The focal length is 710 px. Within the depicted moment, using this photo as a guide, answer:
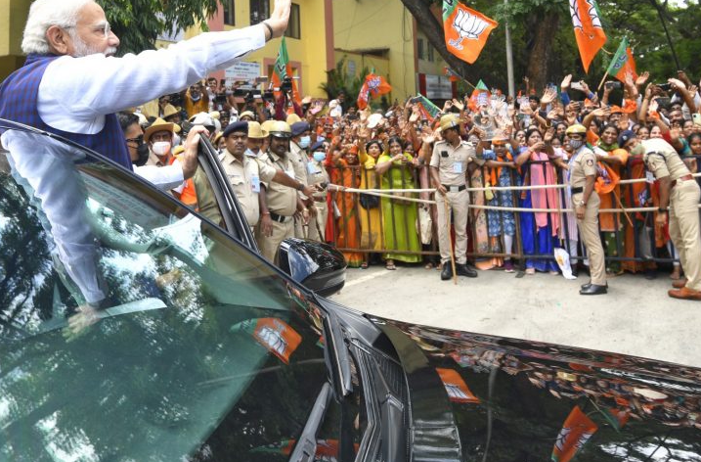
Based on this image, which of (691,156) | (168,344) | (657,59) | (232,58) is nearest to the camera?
(168,344)

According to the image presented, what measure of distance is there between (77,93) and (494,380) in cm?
146

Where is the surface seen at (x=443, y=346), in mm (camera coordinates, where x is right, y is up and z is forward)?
(262, -326, 2002)

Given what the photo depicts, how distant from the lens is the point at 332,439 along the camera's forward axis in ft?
4.24

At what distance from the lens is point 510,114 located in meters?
10.9

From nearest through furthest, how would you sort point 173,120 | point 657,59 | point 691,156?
point 691,156
point 173,120
point 657,59

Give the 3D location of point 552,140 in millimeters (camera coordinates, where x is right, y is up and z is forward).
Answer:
(2434, 1088, 8471)

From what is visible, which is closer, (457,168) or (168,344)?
(168,344)

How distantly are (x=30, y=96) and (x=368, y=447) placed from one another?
61.8 inches

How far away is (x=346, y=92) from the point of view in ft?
79.4

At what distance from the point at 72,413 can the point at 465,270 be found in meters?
7.89

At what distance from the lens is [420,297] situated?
7984 mm

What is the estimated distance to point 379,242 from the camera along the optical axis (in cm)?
975

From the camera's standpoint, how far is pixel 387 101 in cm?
3106

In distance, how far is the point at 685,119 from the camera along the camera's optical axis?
927 centimetres

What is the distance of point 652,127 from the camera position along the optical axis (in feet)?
27.5

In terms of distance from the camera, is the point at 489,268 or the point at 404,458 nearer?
the point at 404,458

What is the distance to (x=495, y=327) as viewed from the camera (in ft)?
21.7

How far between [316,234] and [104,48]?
6928 mm

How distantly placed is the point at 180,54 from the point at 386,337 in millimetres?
1019

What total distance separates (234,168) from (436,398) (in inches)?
205

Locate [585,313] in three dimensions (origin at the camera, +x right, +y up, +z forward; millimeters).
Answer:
(2283, -803, 6883)

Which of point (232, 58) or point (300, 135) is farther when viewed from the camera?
point (300, 135)
